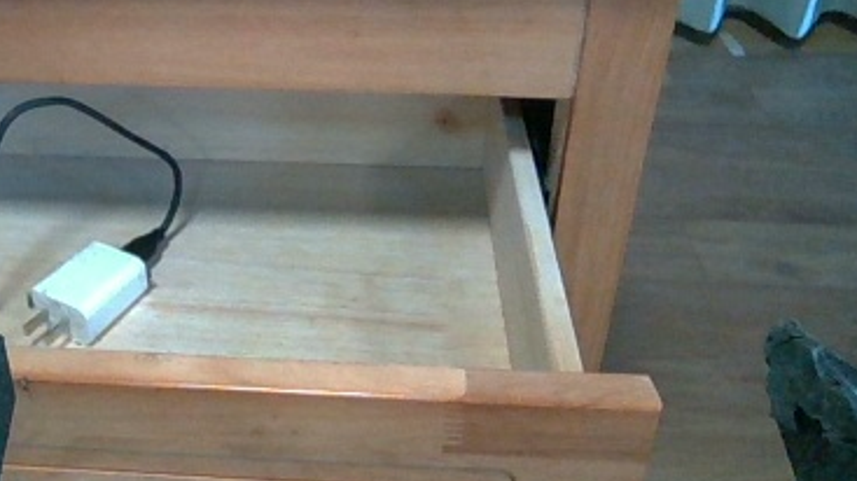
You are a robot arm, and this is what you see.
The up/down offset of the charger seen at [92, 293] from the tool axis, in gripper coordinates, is 20.8 centimetres down.
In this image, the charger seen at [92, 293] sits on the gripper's left.
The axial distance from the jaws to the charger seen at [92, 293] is 27.0 centimetres.
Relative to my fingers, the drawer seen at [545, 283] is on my right.
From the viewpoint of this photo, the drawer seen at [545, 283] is 36.5 centimetres away.
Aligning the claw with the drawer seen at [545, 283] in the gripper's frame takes 8.7 centimetres right and 15.8 centimetres down.
